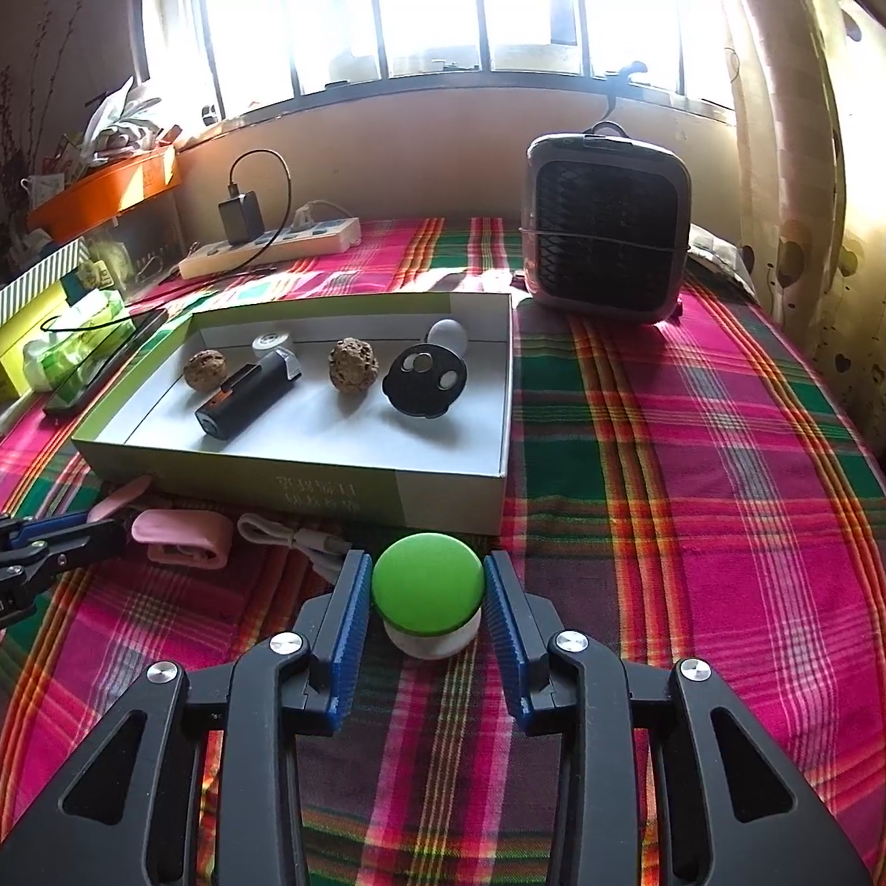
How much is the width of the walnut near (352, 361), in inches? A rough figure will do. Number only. 1
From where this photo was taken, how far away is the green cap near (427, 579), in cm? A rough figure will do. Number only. 11
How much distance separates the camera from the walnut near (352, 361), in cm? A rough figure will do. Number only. 22
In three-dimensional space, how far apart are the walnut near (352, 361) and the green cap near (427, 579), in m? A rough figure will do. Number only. 0.14
